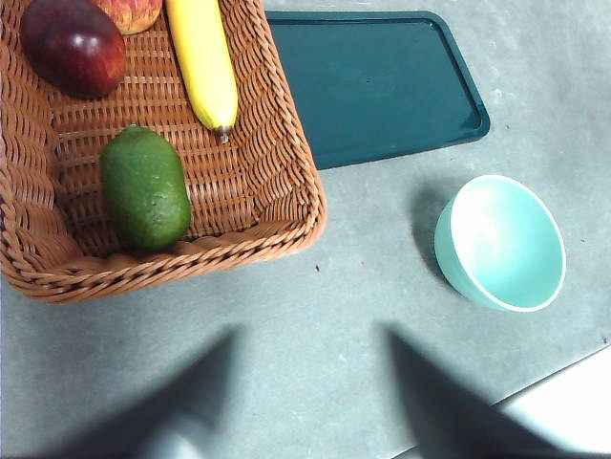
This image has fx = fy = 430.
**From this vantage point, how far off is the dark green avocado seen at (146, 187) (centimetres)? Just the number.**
27.1

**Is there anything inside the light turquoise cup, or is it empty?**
The light turquoise cup looks empty.

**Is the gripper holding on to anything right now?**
No, nothing

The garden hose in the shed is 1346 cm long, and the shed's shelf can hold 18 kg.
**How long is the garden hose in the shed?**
The garden hose is 1346 cm long.

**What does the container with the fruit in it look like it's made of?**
It looks like it's made of woven wicker.

